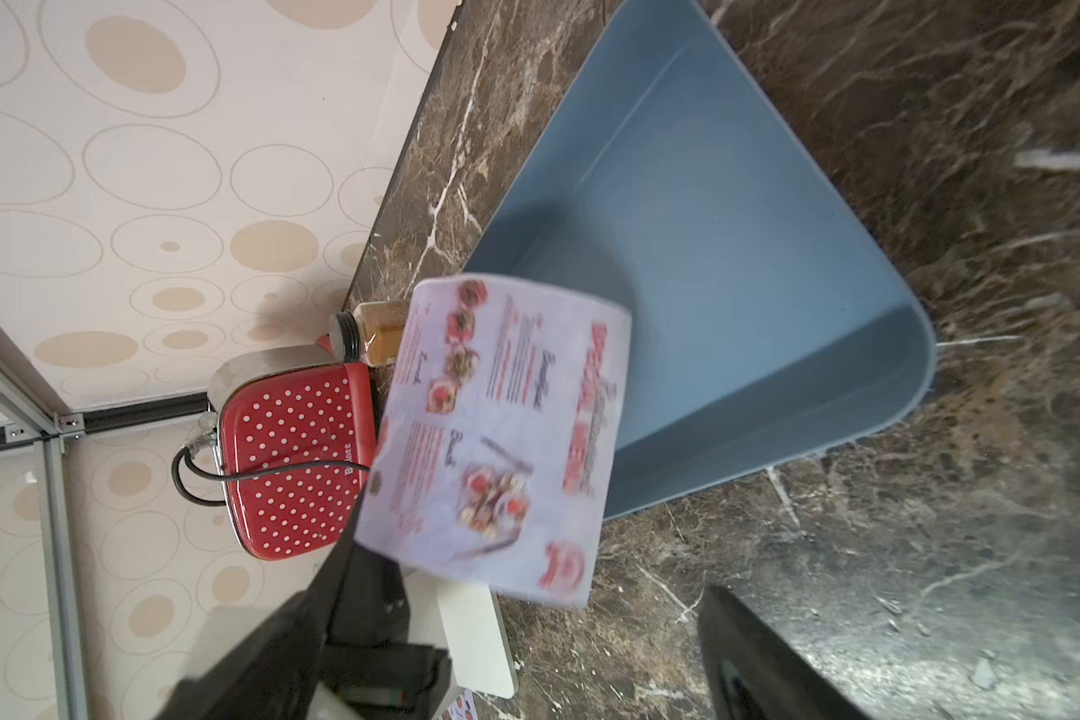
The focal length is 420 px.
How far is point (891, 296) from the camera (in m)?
0.154
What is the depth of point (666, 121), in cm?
21.1
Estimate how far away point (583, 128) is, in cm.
22.7
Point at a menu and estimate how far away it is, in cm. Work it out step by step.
Location: (497, 441)
Edges: (382, 407), (614, 459)
Size in pixels = √((614 - 382)² + (459 - 407)²) = 238 px
Physical size ≈ 12.7 cm
Distance = focal length · physical size / size in pixels = 420 · 12.7 / 238 = 22.4 cm
